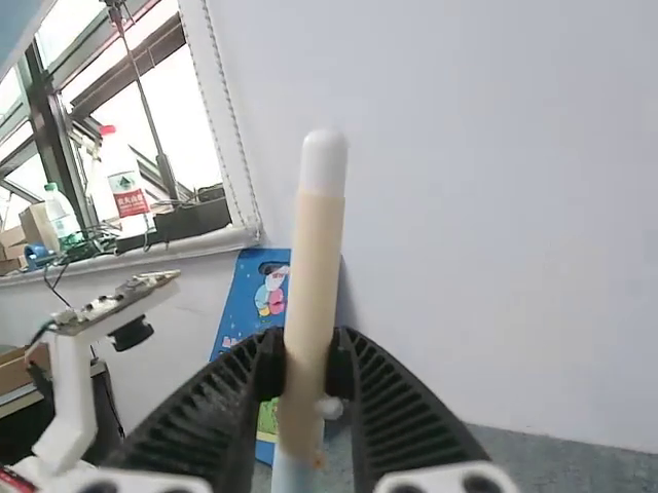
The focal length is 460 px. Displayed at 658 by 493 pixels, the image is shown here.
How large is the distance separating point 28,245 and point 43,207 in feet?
0.438

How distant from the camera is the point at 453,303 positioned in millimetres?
503

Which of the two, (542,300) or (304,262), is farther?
(542,300)

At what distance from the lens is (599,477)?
0.400 metres

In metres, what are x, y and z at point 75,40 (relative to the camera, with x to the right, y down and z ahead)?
(-0.651, -0.512, 1.148)

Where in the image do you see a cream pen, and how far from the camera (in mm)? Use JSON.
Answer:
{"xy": [314, 267], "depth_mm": 119}

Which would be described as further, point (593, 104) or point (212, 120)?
point (212, 120)

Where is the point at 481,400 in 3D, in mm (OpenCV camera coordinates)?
(157, 169, 512)

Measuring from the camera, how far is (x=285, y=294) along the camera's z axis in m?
0.597

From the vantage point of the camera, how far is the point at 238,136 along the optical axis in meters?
0.654

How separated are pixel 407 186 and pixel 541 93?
15.8 cm

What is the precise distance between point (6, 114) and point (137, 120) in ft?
2.778

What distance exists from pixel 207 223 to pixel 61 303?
2.308 ft

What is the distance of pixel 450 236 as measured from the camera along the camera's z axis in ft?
1.599

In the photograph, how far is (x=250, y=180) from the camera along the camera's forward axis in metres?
0.657

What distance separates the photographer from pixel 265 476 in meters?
0.519

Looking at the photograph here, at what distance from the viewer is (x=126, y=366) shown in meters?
1.042

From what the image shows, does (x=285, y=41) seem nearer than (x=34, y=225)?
Yes
